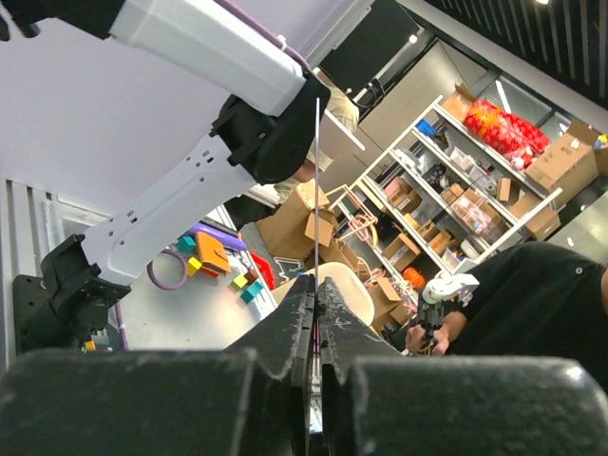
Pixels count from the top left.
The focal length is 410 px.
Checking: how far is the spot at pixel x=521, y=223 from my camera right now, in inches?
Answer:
Approximately 139.3 inches
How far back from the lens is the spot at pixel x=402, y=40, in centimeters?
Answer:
Approximately 87.5 centimeters
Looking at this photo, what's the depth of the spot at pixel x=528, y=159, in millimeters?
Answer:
Approximately 3709 millimeters
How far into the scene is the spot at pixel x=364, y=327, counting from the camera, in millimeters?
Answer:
Approximately 95 millimeters
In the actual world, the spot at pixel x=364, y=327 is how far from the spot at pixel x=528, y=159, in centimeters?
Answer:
Approximately 422.4 centimeters
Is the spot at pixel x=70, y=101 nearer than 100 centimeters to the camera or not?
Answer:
Yes
